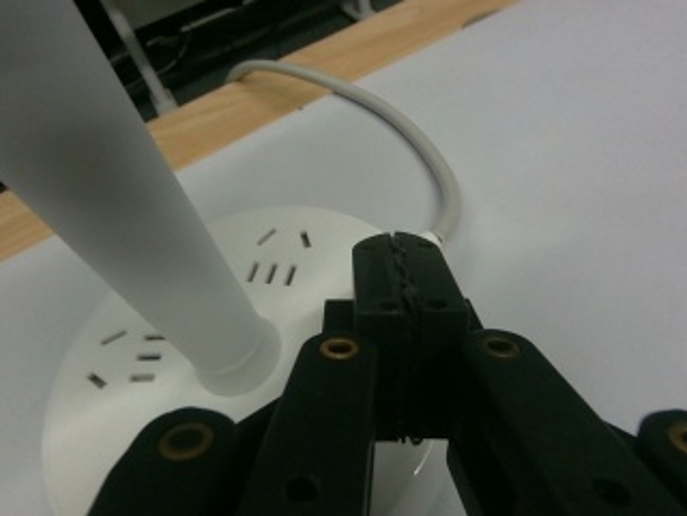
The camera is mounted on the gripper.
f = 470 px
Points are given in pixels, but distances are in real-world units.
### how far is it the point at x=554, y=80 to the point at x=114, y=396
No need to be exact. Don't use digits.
twenty-three centimetres

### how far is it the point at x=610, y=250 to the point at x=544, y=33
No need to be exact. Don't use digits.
fifteen centimetres

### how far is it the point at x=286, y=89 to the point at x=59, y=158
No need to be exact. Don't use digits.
twenty-five centimetres

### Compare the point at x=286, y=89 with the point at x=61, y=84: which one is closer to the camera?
the point at x=61, y=84

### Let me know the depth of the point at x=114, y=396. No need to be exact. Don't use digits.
thirteen centimetres

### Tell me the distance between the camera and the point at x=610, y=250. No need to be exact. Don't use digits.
sixteen centimetres

